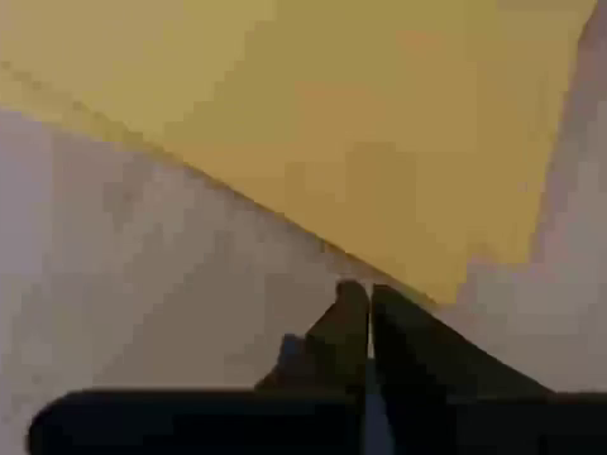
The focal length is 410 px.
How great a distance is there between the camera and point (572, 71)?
5.56 inches

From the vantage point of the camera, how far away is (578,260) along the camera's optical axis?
134 mm

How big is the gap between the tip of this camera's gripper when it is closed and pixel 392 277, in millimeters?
27

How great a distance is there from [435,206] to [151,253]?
9.5cm

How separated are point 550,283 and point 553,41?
87 millimetres

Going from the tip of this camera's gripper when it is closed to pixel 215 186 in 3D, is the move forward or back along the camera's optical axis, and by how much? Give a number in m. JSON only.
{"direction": "forward", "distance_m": 0.028}

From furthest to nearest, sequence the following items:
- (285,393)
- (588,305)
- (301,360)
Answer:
(588,305)
(301,360)
(285,393)

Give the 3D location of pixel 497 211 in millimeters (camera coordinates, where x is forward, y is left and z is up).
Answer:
(135, -66, 5)

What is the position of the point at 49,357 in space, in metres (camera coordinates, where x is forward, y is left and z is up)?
(0.134, 0.081, -0.041)

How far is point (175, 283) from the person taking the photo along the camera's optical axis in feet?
0.45

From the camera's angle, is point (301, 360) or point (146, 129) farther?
point (146, 129)

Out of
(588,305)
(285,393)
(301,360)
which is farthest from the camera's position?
(588,305)

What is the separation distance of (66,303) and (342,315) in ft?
0.33

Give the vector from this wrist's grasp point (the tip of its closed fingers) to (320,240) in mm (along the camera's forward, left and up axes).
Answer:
(25, 11, 16)

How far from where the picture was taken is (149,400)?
0.04 meters

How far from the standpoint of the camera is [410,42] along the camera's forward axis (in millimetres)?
141

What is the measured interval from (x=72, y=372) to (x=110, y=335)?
0.02m

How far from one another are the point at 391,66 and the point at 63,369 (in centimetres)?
14.7

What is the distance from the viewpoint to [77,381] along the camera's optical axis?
133mm

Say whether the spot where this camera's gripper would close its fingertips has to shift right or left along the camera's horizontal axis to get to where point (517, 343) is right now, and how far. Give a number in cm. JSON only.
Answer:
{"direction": "right", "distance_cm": 5.5}

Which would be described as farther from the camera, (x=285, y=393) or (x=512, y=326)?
(x=512, y=326)

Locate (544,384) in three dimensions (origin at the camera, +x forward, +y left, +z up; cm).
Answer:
(13.0, -8.0, -5.2)

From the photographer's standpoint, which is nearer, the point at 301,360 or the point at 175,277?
the point at 301,360

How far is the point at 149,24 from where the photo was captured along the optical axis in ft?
0.47

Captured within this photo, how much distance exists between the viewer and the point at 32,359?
13.4 cm

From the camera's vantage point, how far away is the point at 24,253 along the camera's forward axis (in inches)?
5.45

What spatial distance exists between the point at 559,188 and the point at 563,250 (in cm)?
2.2
